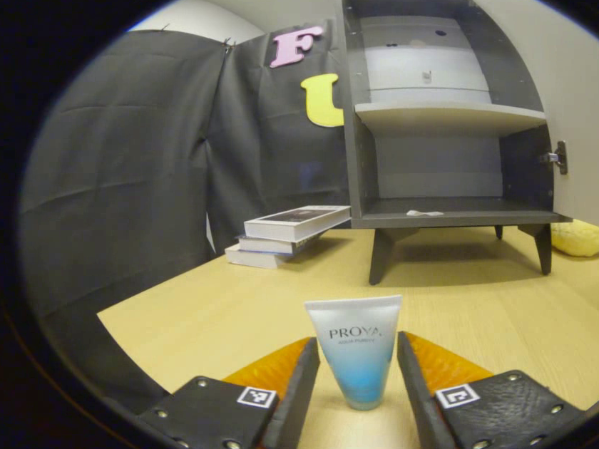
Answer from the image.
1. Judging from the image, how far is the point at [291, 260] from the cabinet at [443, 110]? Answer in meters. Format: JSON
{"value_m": 0.24}
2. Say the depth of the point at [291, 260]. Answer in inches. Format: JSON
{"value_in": 11}
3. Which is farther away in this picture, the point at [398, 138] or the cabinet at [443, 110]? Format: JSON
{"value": "point at [398, 138]"}
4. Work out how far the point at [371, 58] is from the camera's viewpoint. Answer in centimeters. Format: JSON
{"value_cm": 22}
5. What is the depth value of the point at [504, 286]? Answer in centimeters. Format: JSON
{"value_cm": 13}
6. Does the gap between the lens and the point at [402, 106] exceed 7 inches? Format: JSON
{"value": false}
